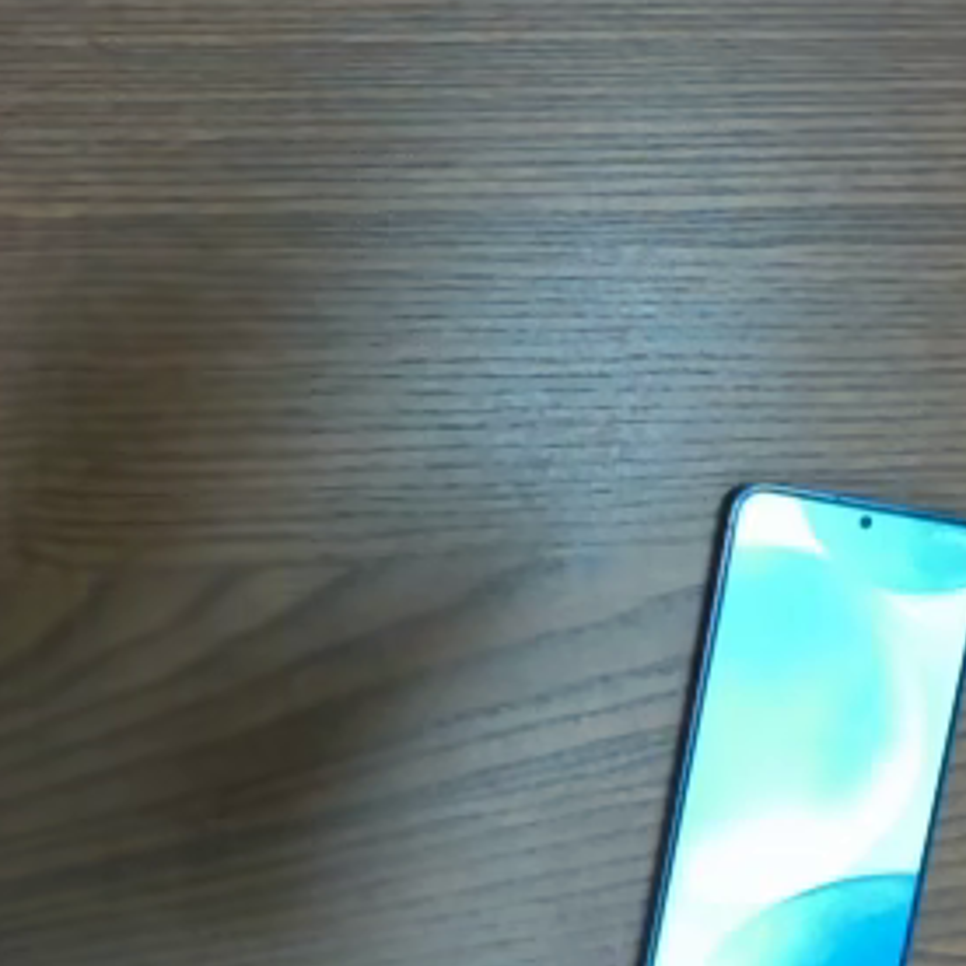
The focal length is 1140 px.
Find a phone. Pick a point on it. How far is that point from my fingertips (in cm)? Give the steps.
Where the fingertips would meet: at (527, 958), depth ~ 9.5 cm
Phone: at (852, 575), depth ~ 31.0 cm
Ahead = object depth - fingertip depth = 31.0 - 9.5 = 21.5 cm
Right of the fingertips ~ 8.6 cm
Down from the fingertips ~ -2.8 cm
Total distance = sqrt(ahead**2 + right**2 + down**2) = sqrt(21.5**2 + 8.6**2 + (-2.8)**2) = 23.3 cm
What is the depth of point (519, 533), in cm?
30.6
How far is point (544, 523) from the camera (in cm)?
30.6
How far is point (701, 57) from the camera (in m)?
0.299
